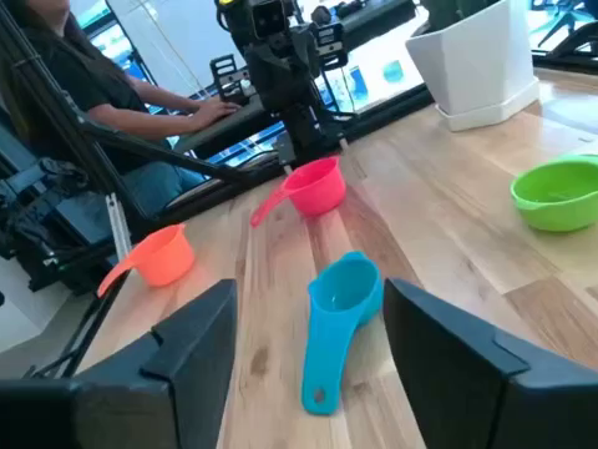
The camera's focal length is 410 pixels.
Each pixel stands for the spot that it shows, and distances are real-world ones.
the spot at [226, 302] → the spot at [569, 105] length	55.0 centimeters
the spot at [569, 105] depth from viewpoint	49.3 centimeters
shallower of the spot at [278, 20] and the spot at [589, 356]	The spot at [589, 356]
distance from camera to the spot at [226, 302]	8.7 centimeters
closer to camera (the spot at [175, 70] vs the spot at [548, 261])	The spot at [548, 261]
